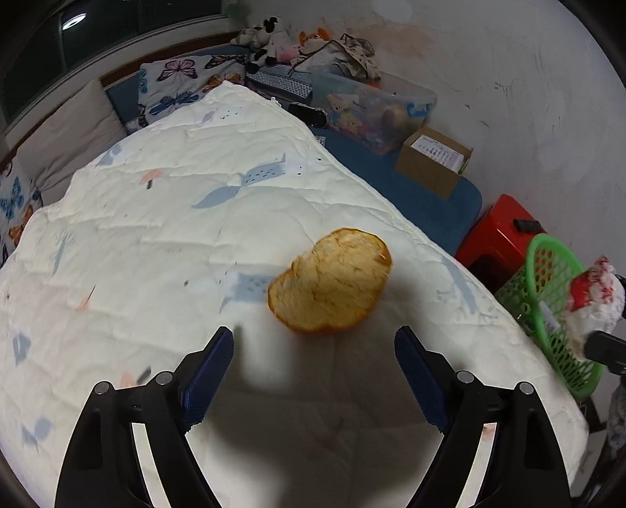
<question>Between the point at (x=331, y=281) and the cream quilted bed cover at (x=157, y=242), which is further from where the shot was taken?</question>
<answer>That would be the cream quilted bed cover.</answer>
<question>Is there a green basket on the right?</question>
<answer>Yes, there is.</answer>
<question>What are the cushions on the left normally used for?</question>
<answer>Resting or leaning on</answer>
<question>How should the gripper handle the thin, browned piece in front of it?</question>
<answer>Grip it lightly by its edges, since it looks thin and could break.</answer>
